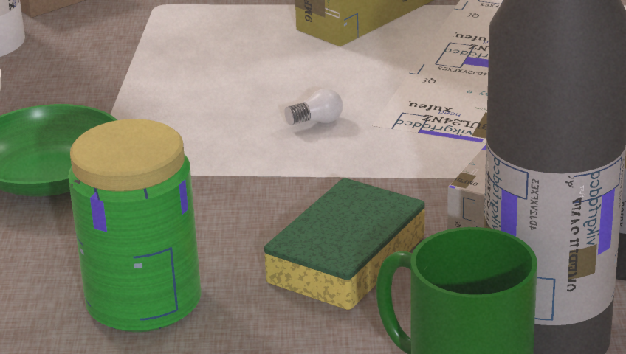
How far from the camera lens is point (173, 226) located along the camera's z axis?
1.046m

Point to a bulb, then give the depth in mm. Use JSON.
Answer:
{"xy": [316, 108], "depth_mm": 1313}

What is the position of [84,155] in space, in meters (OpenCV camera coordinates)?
(-0.153, -0.014, 1.034)

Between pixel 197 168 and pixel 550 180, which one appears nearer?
pixel 550 180

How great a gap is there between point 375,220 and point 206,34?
0.422 metres

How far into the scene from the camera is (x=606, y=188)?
3.162 feet

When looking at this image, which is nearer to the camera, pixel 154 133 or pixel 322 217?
pixel 154 133

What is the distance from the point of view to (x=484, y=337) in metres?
0.923

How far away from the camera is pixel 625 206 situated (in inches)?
42.70

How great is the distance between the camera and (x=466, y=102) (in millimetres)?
1355

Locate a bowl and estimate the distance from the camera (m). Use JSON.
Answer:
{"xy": [42, 146], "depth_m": 1.302}

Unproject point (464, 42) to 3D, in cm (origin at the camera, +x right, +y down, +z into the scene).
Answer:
(14.3, -12.7, 145.6)

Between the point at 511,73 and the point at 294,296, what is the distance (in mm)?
272

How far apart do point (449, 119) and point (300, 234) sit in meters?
0.257

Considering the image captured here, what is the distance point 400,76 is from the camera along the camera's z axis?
140.2 centimetres

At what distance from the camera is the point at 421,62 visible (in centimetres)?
142.4

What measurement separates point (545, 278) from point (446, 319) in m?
0.097

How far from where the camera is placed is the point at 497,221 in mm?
990

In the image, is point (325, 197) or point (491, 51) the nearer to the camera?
point (491, 51)
